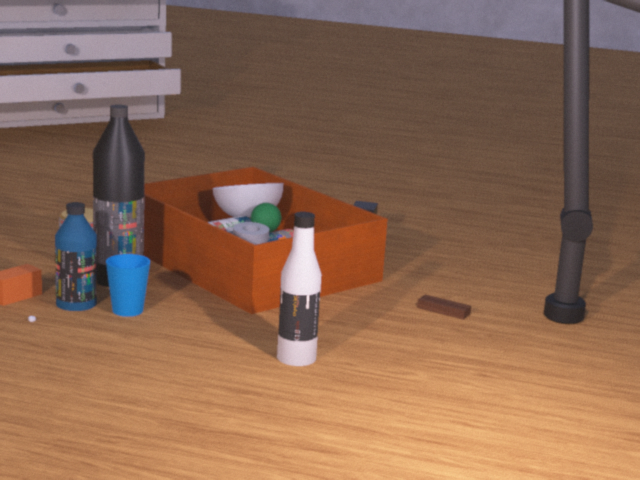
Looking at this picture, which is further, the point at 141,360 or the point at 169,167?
the point at 169,167

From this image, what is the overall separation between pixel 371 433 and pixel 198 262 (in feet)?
1.953

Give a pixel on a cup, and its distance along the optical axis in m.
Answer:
(127, 283), 1.907 m

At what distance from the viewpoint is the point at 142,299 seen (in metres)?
1.937

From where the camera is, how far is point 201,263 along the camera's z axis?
206.5 cm

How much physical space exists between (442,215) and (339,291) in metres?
0.550

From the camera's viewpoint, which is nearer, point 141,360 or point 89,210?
point 141,360

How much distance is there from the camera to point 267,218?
84.80 inches

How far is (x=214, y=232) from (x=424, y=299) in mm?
380

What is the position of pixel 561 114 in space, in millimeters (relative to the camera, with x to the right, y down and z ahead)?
(748, -389, 3661)

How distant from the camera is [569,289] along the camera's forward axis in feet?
6.578

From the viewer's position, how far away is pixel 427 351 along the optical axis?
1.870 meters

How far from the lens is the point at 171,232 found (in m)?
2.124

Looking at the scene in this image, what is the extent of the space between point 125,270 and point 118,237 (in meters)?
0.142

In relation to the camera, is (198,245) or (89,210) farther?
(89,210)

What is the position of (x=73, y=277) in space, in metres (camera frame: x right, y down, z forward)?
(-0.401, 0.061, 1.923)

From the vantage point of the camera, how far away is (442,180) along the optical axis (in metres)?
2.846

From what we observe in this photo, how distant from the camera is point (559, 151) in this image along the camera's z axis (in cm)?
319.8
